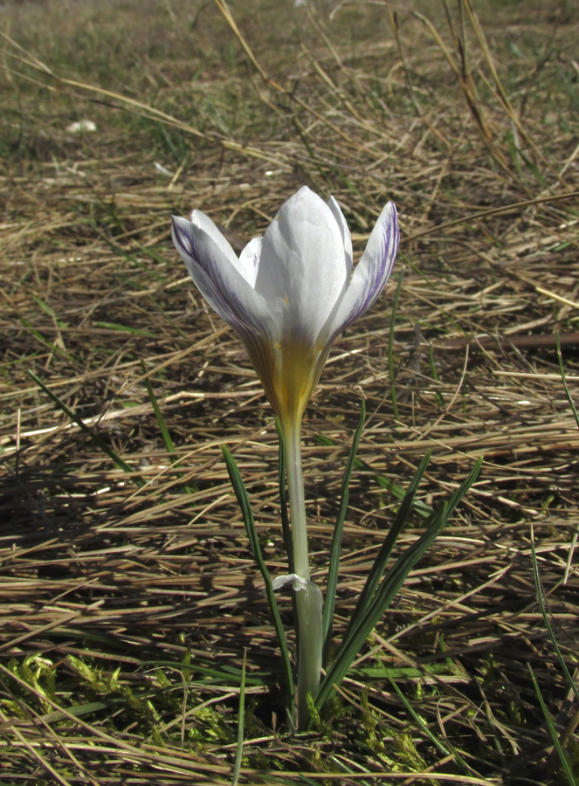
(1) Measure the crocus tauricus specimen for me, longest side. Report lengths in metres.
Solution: 0.102 meters
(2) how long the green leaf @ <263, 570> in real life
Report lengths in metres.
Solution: 0.061 meters
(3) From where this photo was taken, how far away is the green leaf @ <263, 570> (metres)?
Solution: 0.193 meters
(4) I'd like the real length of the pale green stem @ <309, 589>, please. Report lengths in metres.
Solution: 0.064 meters
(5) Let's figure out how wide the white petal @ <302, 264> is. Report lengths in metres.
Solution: 0.017 meters
